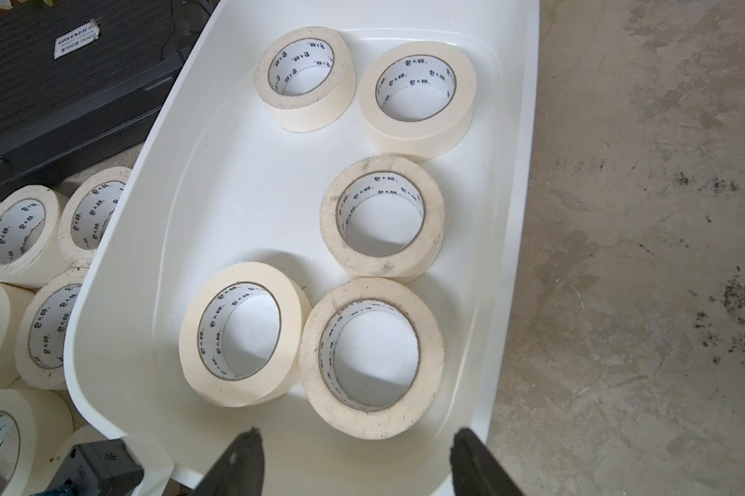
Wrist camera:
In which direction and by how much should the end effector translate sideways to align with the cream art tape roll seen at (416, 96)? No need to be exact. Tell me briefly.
It's 70 mm to the right.

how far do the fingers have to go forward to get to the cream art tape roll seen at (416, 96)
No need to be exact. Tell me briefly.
Something like 360 mm.

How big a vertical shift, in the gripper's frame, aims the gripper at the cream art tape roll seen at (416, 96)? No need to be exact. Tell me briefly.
65 mm up relative to the gripper axis.

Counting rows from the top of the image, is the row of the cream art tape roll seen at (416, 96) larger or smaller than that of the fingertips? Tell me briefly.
The row number is smaller for the cream art tape roll seen at (416, 96).

